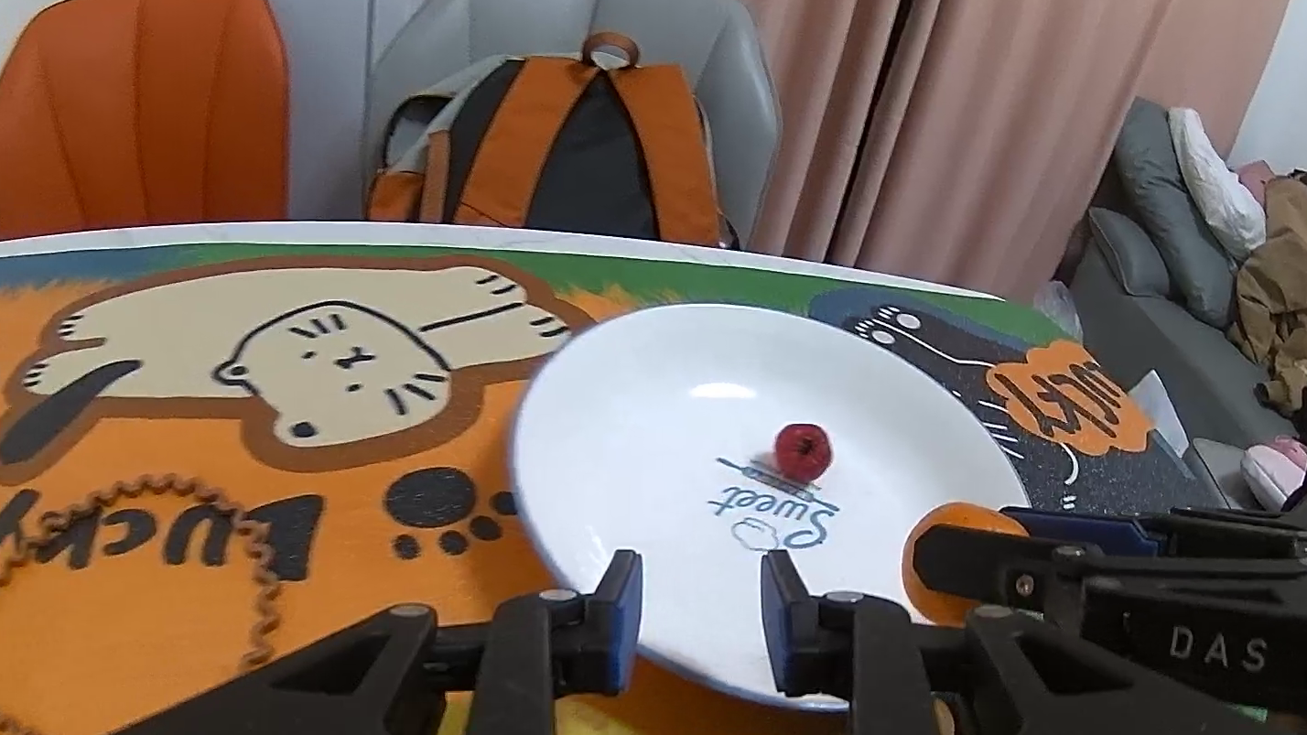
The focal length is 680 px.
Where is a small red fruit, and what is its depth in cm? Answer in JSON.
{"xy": [804, 452], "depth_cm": 27.8}
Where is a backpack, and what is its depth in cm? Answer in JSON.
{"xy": [561, 143], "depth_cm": 62.8}
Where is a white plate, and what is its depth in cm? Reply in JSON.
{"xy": [642, 427], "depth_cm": 28.4}
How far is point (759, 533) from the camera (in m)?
0.264
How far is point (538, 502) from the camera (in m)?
0.211
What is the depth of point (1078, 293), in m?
1.851
